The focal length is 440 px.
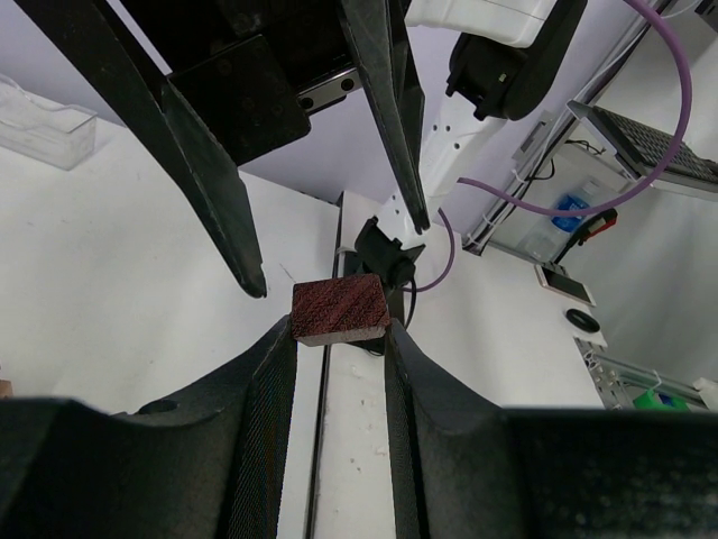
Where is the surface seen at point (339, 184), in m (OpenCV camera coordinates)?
(-0.036, -0.174, 0.875)

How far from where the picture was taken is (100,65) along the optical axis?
0.449ft

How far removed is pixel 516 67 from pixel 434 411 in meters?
0.427

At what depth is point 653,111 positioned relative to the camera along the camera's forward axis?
80.6 centimetres

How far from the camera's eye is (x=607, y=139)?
0.655 metres

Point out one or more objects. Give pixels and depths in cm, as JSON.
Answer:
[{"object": "dark reddish-brown wood block", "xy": [340, 311], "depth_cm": 13.6}]

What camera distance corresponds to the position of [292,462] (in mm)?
468

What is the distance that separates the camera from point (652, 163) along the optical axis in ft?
2.076

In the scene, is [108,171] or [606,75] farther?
[606,75]

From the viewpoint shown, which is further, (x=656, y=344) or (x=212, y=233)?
(x=656, y=344)

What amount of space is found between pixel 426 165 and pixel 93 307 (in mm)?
418

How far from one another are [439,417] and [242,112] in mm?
161

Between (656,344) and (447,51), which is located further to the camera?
(656,344)

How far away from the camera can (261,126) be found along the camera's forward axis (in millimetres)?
193

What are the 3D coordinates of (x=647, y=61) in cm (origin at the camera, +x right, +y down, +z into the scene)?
(50.2, -36.4, 74.9)

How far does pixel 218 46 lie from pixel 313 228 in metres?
0.615

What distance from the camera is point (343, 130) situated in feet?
2.629

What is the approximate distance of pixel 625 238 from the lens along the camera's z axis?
1.137 meters
